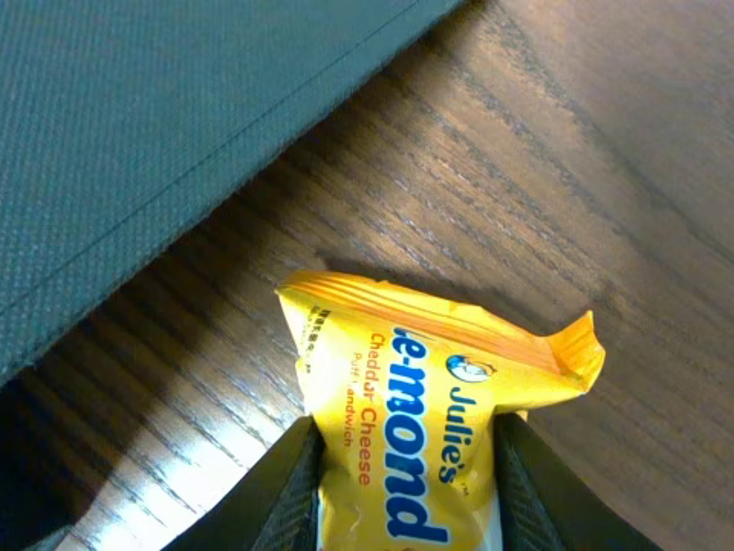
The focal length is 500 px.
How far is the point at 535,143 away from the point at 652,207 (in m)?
0.03

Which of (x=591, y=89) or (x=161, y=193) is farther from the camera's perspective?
(x=591, y=89)

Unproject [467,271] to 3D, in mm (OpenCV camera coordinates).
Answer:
(24, -1, 115)

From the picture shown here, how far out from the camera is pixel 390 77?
0.395 ft

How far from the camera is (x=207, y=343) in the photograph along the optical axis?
11.7cm

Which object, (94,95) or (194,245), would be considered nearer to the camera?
(94,95)

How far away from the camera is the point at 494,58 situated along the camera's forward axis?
0.392 feet

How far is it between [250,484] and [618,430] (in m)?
0.08

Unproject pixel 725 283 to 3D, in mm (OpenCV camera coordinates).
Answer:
(86, 2, 112)

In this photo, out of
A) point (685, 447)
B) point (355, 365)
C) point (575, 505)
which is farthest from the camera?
point (685, 447)

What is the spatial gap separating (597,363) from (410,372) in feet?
0.14

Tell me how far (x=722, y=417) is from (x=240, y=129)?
120 millimetres

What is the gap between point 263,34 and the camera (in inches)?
3.37

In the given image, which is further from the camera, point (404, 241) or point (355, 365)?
point (404, 241)

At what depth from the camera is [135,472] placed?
4.51 inches

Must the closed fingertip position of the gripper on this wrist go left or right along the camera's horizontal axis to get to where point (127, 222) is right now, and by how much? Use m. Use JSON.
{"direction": "left", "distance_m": 0.037}

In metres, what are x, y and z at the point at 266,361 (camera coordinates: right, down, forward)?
(-0.023, 0.020, 0.115)

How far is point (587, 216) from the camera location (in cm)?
11.5

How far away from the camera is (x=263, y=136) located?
0.251 feet

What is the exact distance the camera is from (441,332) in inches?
3.81

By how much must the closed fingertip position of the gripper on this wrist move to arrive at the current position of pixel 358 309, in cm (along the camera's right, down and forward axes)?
(-0.8, -2.8, 0.5)

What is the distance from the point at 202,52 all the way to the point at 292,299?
4.6cm

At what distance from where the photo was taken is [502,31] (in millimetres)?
120

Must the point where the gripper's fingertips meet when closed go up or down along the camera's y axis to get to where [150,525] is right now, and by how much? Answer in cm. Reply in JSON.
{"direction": "down", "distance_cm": 2.1}

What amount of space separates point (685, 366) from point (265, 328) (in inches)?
3.87

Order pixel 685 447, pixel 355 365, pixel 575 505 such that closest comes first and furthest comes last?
pixel 575 505 < pixel 355 365 < pixel 685 447

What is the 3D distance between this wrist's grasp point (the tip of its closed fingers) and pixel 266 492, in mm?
33
